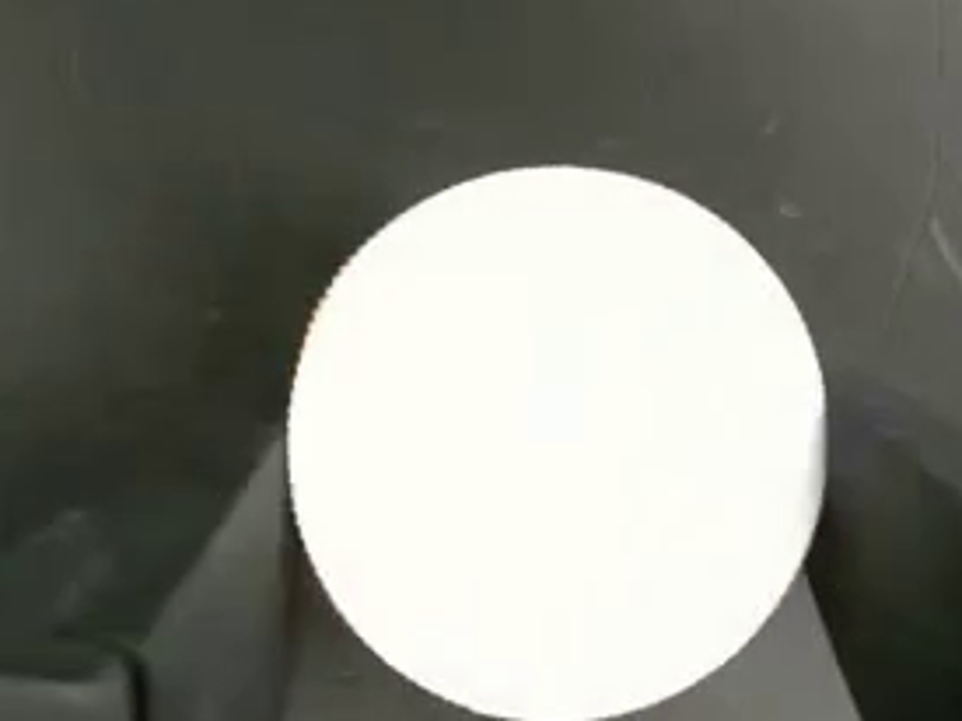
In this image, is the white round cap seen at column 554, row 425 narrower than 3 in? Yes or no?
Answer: yes
